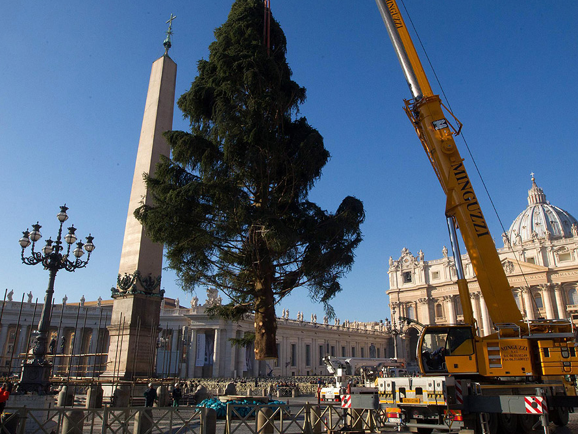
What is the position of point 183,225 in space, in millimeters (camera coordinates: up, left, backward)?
(-251, 3059, -13507)

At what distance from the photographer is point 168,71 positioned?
59.9 ft

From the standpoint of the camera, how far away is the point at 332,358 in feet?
151

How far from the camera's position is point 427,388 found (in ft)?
33.8

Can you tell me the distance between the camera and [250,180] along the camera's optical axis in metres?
14.6

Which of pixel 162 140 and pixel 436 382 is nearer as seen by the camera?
pixel 436 382

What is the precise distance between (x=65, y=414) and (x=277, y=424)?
5752 mm

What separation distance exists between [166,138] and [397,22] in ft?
26.2

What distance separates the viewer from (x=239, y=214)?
42.5ft

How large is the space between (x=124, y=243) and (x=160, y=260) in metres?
1.41

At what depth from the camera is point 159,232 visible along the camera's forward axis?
44.4 ft

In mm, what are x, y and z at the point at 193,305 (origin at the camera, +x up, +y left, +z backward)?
(-10211, 11049, -53829)

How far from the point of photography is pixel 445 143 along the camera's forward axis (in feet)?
41.2

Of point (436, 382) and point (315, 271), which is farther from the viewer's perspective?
point (315, 271)

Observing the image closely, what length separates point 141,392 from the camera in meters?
15.4

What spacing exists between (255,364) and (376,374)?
70.9 ft

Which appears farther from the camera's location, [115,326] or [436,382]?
[115,326]

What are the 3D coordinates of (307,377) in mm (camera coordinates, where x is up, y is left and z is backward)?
(-14948, -1727, -43493)

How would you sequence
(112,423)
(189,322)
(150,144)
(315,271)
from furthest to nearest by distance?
(189,322), (150,144), (315,271), (112,423)

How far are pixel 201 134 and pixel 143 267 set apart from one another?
4916 mm

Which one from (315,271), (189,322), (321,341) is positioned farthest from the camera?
(321,341)

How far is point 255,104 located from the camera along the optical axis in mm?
14389

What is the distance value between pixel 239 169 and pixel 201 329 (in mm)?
42127
